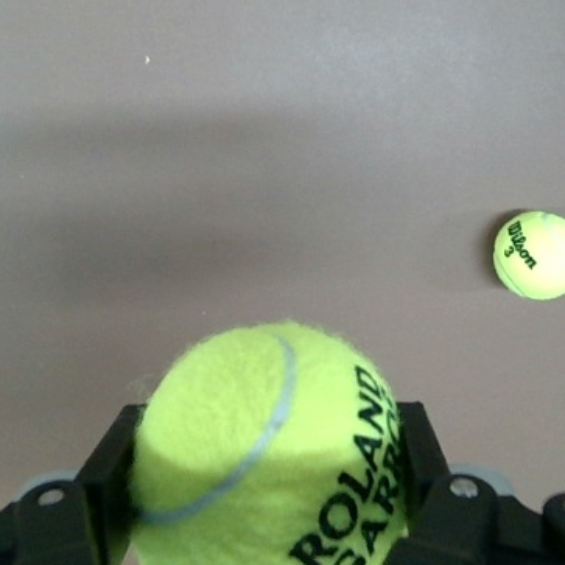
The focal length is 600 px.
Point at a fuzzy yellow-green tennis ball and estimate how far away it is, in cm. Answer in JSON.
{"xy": [266, 473], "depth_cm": 11.2}
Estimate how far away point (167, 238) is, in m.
0.487
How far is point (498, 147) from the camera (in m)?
0.483
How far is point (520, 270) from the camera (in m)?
0.450
